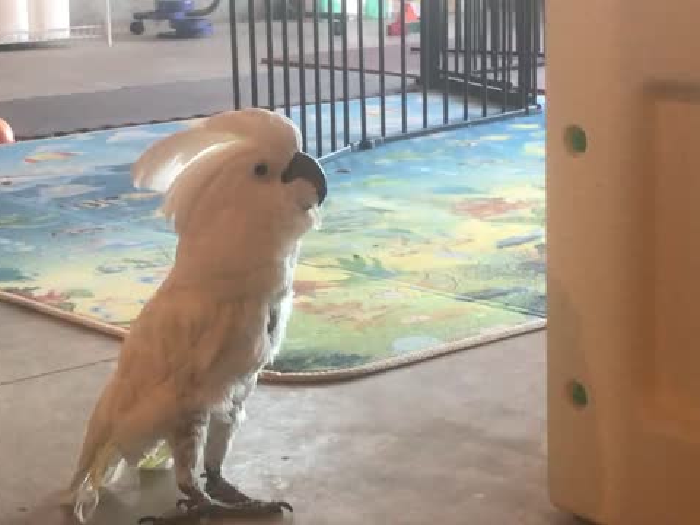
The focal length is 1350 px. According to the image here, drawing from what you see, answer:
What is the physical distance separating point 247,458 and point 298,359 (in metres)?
0.35

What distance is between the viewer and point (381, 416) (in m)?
1.74

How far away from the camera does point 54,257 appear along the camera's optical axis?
2.62 meters

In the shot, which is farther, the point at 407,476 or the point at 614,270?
the point at 407,476

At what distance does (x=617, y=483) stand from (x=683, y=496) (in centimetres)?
7

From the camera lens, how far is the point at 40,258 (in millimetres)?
2606

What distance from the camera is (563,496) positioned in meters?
1.40

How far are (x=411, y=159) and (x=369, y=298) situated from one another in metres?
1.45

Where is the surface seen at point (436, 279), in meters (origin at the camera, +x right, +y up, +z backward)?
(0.15, -0.03, -2.41)

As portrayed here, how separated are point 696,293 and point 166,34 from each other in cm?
623

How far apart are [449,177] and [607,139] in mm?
2157

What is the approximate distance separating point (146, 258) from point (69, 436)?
3.04 ft

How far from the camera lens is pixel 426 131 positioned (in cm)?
405

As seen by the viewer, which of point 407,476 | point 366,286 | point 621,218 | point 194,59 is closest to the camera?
point 621,218

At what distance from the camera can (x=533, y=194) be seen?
3.16m

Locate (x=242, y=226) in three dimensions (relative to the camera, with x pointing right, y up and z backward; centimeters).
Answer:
(-11, 4, -133)

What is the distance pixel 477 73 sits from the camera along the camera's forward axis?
4.79 meters

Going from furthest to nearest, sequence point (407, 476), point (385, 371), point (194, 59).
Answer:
point (194, 59) → point (385, 371) → point (407, 476)

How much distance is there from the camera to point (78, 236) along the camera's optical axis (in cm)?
280

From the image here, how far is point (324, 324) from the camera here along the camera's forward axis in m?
2.13

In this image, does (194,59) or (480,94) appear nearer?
(480,94)

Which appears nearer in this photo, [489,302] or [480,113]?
[489,302]

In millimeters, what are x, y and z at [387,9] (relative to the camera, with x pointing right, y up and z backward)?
(216, 1466, -7826)
